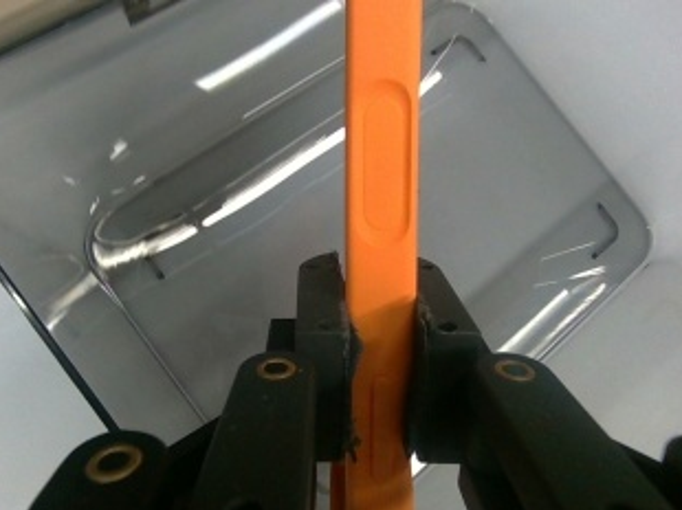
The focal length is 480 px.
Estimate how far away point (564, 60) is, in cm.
25.0
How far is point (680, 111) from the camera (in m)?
0.26
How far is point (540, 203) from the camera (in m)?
0.23
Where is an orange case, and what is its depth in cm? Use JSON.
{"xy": [372, 489], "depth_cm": 8.9}
